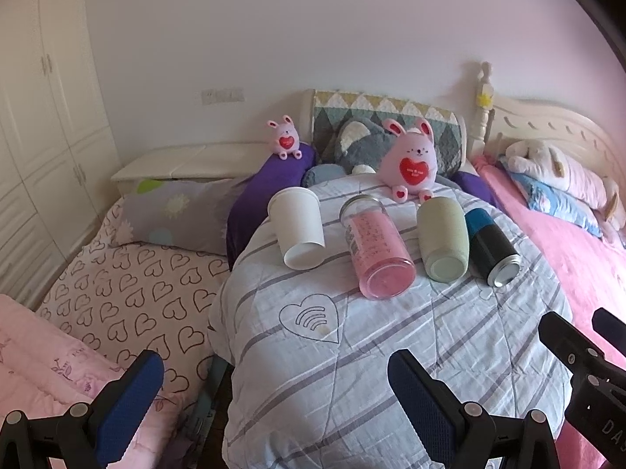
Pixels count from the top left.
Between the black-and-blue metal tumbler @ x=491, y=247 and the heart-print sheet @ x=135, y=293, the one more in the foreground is the black-and-blue metal tumbler.
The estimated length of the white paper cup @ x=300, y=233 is 111mm.
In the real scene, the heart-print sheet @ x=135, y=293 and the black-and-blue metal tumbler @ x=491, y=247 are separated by 1047mm, point to point.
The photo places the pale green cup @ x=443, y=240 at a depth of 290mm.
